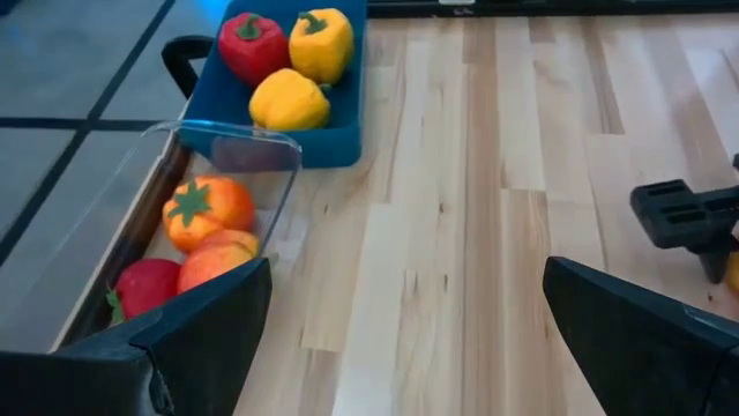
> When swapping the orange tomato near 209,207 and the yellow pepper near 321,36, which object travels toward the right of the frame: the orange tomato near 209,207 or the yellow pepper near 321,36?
the orange tomato
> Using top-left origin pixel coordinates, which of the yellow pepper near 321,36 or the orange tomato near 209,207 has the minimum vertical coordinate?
the yellow pepper
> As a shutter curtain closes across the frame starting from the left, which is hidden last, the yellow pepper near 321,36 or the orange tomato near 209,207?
the yellow pepper
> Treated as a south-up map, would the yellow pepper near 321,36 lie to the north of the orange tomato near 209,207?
no
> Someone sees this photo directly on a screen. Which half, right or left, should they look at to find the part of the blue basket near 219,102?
left
